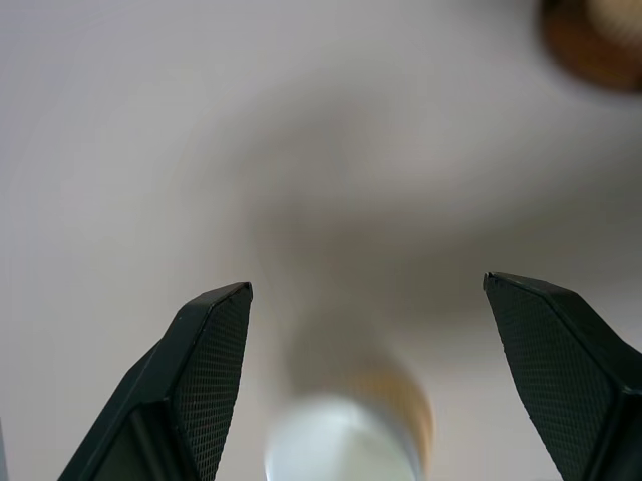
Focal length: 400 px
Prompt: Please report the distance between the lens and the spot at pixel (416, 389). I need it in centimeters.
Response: 19.0 cm.

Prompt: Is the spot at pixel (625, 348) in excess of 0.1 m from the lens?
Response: No.

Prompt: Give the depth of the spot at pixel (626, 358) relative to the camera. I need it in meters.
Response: 0.063 m.

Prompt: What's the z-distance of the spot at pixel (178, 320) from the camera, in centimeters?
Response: 7.5 cm.

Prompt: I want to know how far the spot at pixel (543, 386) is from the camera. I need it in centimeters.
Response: 7.9 cm.

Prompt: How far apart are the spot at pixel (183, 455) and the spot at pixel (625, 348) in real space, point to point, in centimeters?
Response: 7.5 cm.

